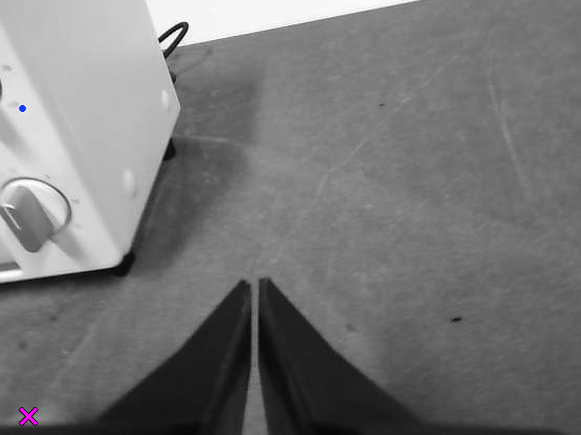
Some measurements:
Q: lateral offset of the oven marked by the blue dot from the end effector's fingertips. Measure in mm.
left: 107 mm

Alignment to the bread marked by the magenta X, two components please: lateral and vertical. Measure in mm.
left: 110 mm, down: 120 mm

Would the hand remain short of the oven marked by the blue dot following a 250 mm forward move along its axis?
no

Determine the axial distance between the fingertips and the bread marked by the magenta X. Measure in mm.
approximately 72 mm

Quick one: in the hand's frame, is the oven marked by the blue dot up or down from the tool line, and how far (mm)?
up: 24 mm

